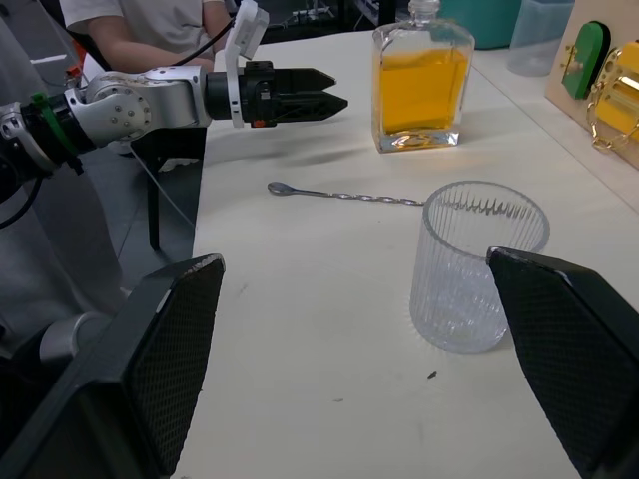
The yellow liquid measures 0.085 m across.
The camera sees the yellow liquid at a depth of 0.390 m.
